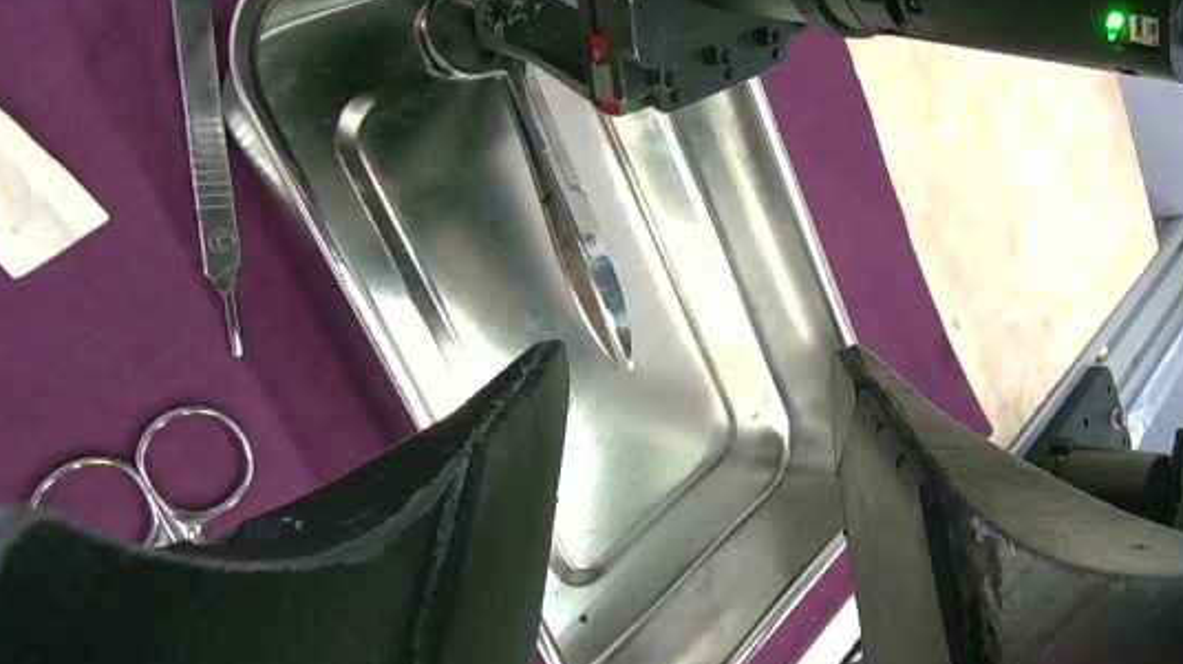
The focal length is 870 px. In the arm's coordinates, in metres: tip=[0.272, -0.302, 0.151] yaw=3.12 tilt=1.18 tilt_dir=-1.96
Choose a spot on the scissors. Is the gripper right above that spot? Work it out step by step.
Scissors: at (171, 521)
Where the gripper would land: (404, 382)
Error right in the picture ≈ -0.056 m
Error up in the picture ≈ -0.035 m
Picture right, in the arm's axes = (cos(yaw), sin(yaw)) = (cos(3.12), sin(3.12)) = (-1.000, 0.022)
Picture up, in the arm's axes = (-sin(yaw), cos(yaw)) = (-0.022, -1.000)
Move = error right × picture right + error up × picture up = -0.056 × (-1.000, 0.022) + (-0.035) × (-0.022, -1.000) = (0.057, 0.034) m
New position = tip + move = (0.272, -0.302) + (0.057, 0.034) = (0.329, -0.268) m
Length of the move = √(0.057² + 0.034²) = 0.066 m
Lined up (within 0.02 m)? 0.066 ≥ 0.02, so no
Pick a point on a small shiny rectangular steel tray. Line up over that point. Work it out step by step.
Small shiny rectangular steel tray: at (696, 515)
Where the gripper would land: (404, 382)
Error right in the picture ≈ 0.119 m
Error up in the picture ≈ -0.047 m
Picture right, in the arm's axes = (cos(yaw), sin(yaw)) = (cos(3.12), sin(3.12)) = (-1.000, 0.022)
Picture up, in the arm's axes = (-sin(yaw), cos(yaw)) = (-0.022, -1.000)
Move = error right × picture right + error up × picture up = 0.119 × (-1.000, 0.022) + (-0.047) × (-0.022, -1.000) = (-0.118, 0.050) m
New position = tip + move = (0.272, -0.302) + (-0.118, 0.050) = (0.154, -0.252) m
Length of the move = √((-0.118)² + 0.050²) = 0.128 m
Lined up already (within 0.02 m)? 0.128 ≥ 0.02, so no
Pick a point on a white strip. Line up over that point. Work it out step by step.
White strip: at (34, 210)
Where the gripper would land: (404, 382)
Error right in the picture ≈ -0.091 m
Error up in the picture ≈ 0.037 m
Picture right, in the arm's axes = (cos(yaw), sin(yaw)) = (cos(3.12), sin(3.12)) = (-1.000, 0.022)
Picture up, in the arm's axes = (-sin(yaw), cos(yaw)) = (-0.022, -1.000)
Move = error right × picture right + error up × picture up = -0.091 × (-1.000, 0.022) + 0.037 × (-0.022, -1.000) = (0.090, -0.039) m
New position = tip + move = (0.272, -0.302) + (0.090, -0.039) = (0.362, -0.341) m
Length of the move = √(0.090² + (-0.039)²) = 0.098 m
Lined up already (within 0.02 m)? 0.098 ≥ 0.02, so no
